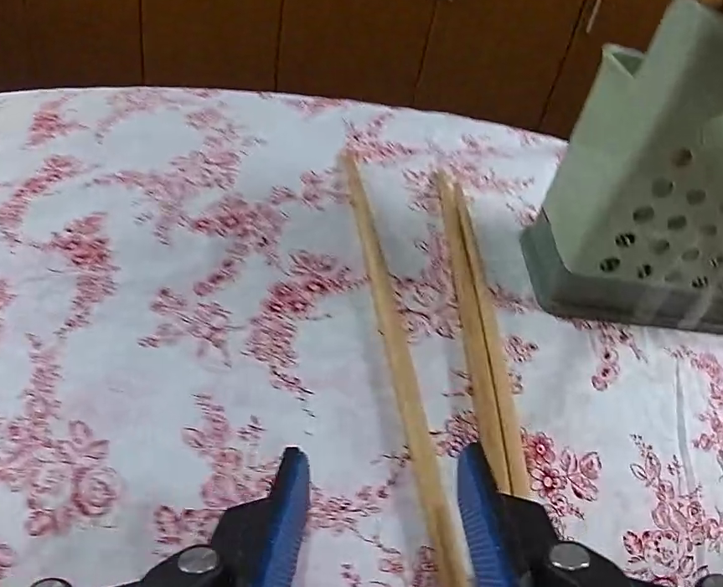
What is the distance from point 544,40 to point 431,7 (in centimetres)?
30.9

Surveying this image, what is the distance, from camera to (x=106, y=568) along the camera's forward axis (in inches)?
4.54

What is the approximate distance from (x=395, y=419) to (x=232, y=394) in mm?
54

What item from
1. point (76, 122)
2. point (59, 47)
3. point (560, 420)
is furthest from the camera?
point (59, 47)

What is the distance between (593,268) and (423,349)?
3.05 inches

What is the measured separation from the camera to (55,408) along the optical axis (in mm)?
145

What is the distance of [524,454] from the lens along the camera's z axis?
16.1cm

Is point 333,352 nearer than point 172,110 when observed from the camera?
Yes

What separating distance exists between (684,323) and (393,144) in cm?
17.8

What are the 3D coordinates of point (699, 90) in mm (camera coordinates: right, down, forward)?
(104, -66, 127)

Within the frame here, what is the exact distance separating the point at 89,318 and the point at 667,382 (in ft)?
0.768

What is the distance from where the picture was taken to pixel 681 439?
0.566ft

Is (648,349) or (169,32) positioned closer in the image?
(648,349)

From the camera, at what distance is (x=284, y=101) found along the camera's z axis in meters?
0.290

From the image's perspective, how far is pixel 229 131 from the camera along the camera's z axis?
26.0 centimetres

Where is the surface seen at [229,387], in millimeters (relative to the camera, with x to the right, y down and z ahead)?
(-43, 30, 163)

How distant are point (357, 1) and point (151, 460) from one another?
4.081 ft

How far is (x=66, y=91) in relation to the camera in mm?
279

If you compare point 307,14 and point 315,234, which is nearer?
point 315,234

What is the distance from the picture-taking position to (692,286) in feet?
0.650

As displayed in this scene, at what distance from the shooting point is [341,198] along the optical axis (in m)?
0.237

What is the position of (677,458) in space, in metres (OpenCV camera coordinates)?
(0.123, 0.062, 0.166)

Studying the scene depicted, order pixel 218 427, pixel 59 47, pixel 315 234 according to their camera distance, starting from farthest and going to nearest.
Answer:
pixel 59 47, pixel 315 234, pixel 218 427
